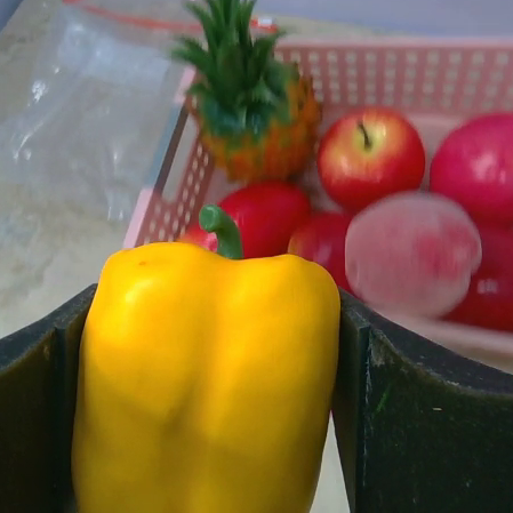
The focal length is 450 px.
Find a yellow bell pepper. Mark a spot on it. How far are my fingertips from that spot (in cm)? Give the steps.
Where the fingertips would meet: pixel (212, 292), depth ≈ 15.0 cm
Yellow bell pepper: pixel (206, 370), depth ≈ 9.6 cm
Forward = object depth − fingertip depth = 9.6 − 15.0 = -5.4 cm
Right of the fingertips ≈ -0.1 cm
Down from the fingertips ≈ 1.1 cm
Total distance = √(forward² + right² + down²) = √((-5.4)² + (-0.1)² + 1.1²) = 5.5 cm
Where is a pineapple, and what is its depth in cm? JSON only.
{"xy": [257, 112], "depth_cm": 31.5}
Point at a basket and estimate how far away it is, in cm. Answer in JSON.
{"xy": [442, 81], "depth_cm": 34.5}
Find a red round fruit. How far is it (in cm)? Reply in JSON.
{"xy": [318, 239], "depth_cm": 31.4}
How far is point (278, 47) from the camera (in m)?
0.366
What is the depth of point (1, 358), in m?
0.085
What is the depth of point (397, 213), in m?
0.238
